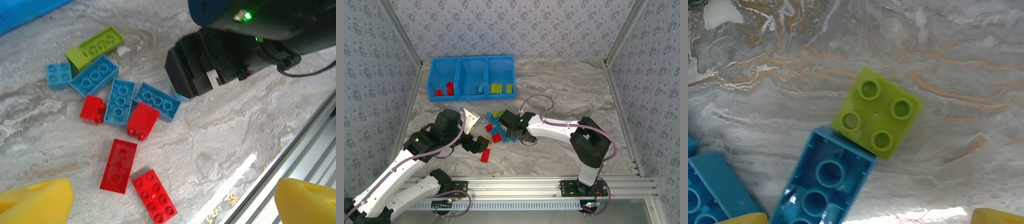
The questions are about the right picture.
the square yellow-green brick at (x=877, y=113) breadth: 3.1 cm
